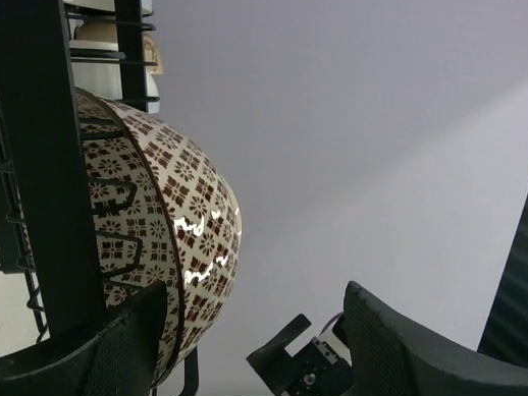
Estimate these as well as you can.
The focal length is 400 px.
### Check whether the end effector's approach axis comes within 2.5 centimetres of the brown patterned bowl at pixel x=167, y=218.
Nope.

